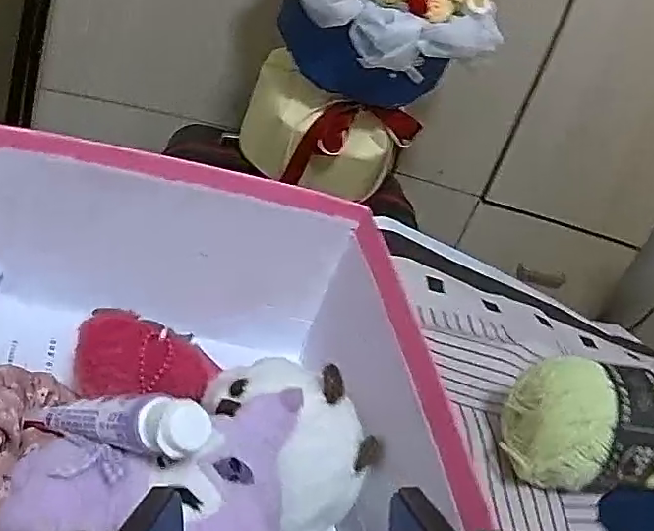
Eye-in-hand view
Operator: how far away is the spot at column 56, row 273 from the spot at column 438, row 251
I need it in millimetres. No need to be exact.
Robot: 356
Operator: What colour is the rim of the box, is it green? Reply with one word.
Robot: Pink.
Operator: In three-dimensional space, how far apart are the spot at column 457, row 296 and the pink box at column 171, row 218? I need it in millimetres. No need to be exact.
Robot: 279
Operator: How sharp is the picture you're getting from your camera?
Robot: It's a little soft and grainy, but the main objects are still easy to make out.
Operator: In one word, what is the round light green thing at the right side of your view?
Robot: Yarn.
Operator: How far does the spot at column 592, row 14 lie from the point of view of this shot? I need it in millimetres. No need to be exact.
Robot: 1024
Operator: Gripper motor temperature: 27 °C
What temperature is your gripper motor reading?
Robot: My gripper motor is reading 27 °C.
